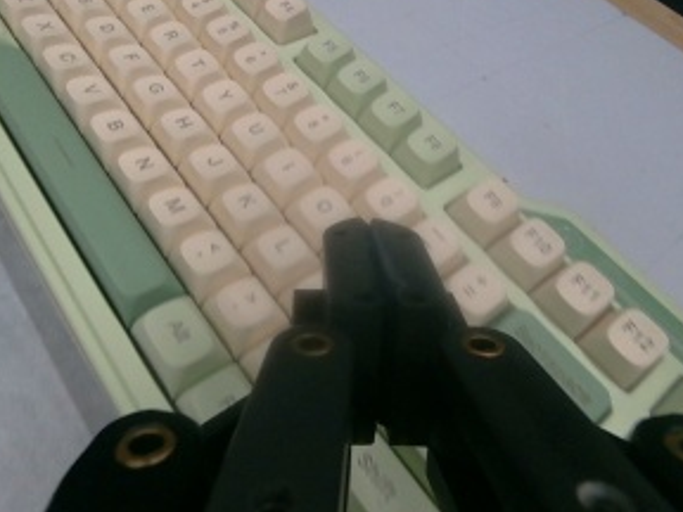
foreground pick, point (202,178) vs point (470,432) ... point (470,432)
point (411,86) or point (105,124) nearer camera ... point (105,124)
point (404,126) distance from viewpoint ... 7.0 inches
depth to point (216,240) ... 5.7 inches
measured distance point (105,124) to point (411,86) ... 5.9 inches
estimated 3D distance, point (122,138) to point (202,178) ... 1.2 inches
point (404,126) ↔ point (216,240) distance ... 3.0 inches
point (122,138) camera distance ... 6.2 inches
